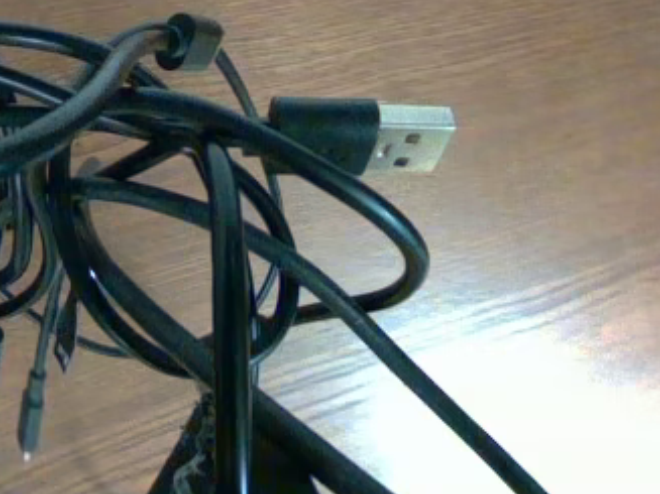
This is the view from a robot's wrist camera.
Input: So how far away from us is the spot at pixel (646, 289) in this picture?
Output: 49.9 cm
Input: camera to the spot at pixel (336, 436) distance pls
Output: 39.7 cm
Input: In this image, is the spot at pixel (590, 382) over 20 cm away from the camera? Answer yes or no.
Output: Yes
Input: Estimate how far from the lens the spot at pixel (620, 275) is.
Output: 48.8 cm
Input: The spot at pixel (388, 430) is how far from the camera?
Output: 41.1 cm
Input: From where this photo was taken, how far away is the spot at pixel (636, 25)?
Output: 48.3 cm
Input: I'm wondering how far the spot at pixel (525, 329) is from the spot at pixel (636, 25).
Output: 23.2 cm
